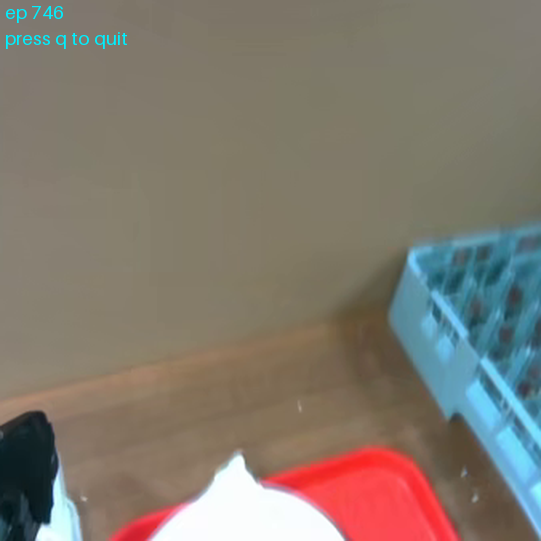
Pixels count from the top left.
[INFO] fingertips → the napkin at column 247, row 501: 411 mm.
